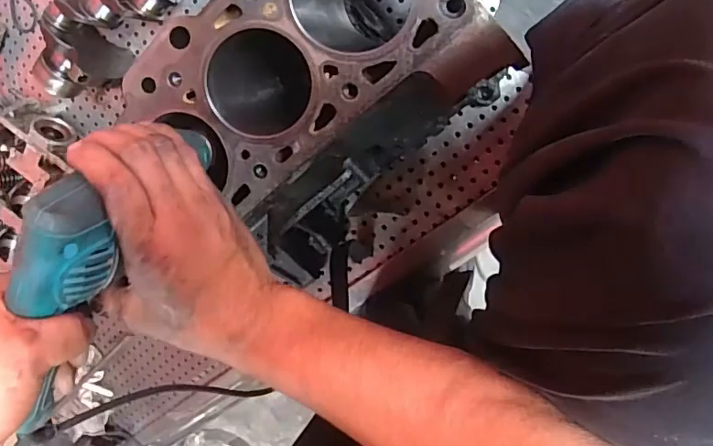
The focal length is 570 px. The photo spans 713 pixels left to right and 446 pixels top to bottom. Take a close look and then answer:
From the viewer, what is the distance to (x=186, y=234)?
28.0cm

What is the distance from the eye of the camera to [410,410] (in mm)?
258

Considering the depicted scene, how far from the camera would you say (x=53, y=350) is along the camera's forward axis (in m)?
0.24

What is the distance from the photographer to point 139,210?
263 mm

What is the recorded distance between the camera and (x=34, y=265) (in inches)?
9.38

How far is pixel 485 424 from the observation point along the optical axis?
23.7cm

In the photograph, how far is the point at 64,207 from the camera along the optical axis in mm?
238

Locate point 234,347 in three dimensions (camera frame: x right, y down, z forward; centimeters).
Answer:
(-6.7, 6.8, 29.8)

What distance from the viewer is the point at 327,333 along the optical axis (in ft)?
0.95

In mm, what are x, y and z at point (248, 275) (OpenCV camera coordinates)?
(-60, 29, 311)

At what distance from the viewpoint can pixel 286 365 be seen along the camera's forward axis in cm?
28.7
